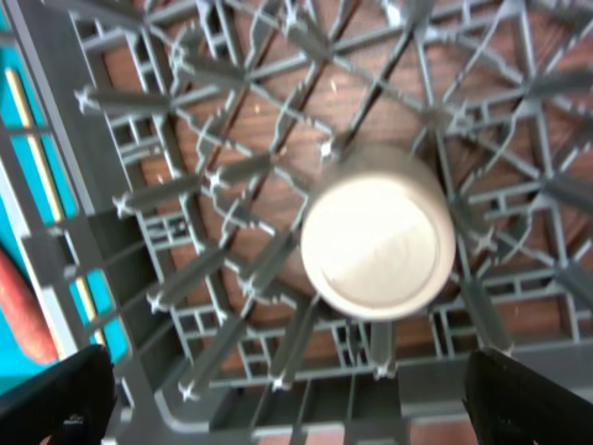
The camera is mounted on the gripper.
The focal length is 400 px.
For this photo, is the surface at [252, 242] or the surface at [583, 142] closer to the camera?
The surface at [583, 142]

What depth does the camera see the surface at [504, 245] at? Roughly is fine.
9 inches

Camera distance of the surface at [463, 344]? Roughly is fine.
10 inches

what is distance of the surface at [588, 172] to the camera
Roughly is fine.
9 inches

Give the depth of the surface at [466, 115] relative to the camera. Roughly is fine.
9 inches

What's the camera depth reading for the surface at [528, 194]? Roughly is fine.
9 inches

